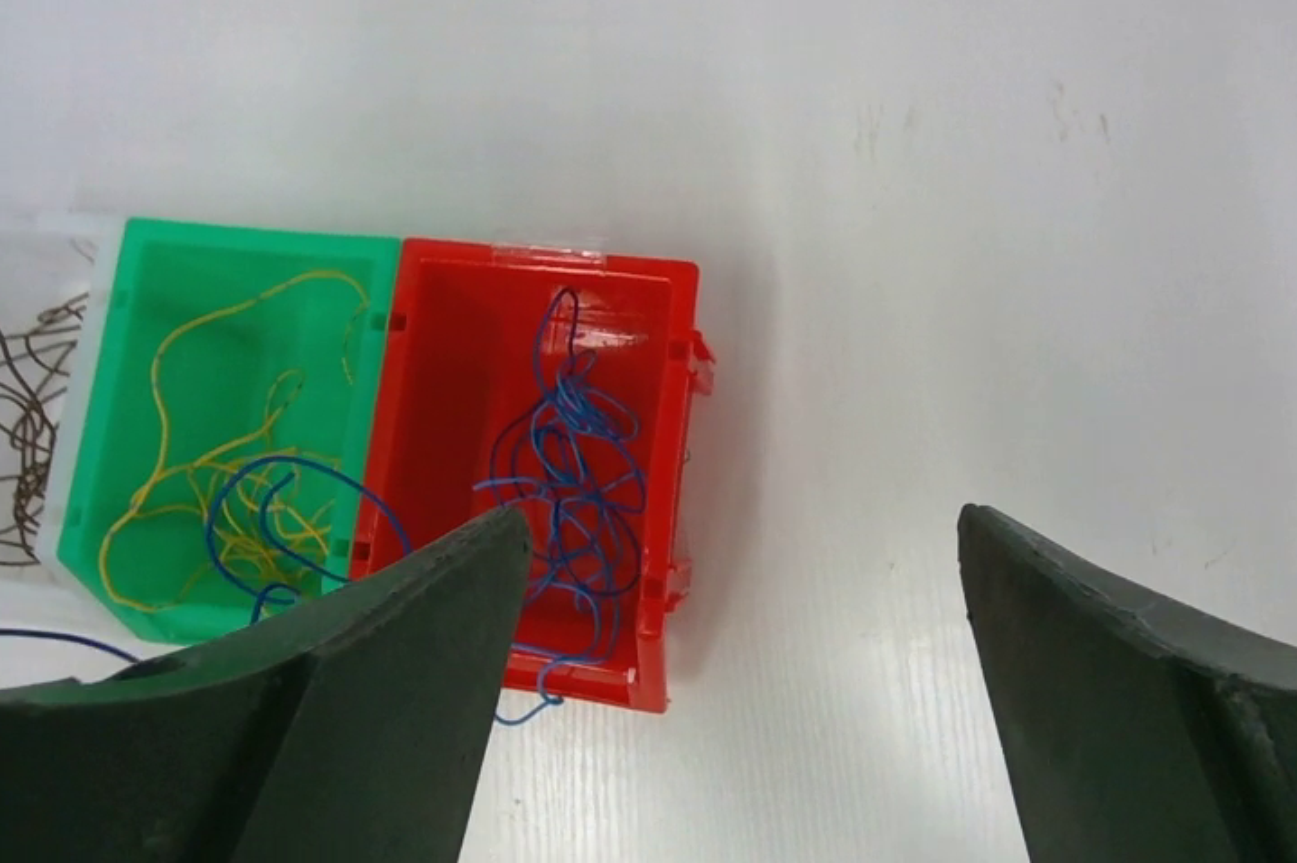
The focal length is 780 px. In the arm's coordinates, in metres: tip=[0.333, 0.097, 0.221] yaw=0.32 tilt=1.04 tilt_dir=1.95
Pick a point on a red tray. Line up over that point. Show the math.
Red tray: pixel (475, 293)
Going straight down, the gripper lands at: (788, 536)
Error right in the image ≈ -0.129 m
Error up in the image ≈ 0.102 m
Image right, in the arm's axes = (cos(yaw), sin(yaw)) = (cos(0.32), sin(0.32)) = (0.949, 0.315)
Image up, in the arm's axes = (-sin(yaw), cos(yaw)) = (-0.315, 0.949)
Move = error right × image right + error up × image up = -0.129 × (0.949, 0.315) + 0.102 × (-0.315, 0.949) = (-0.155, 0.056) m
Goal = tip + move = (0.333, 0.097) + (-0.155, 0.056) = (0.178, 0.153) m
Length of the move = √((-0.155)² + 0.056²) = 0.165 m
Lined up before moving (within 0.02 m)? 0.165 ≥ 0.02, so no
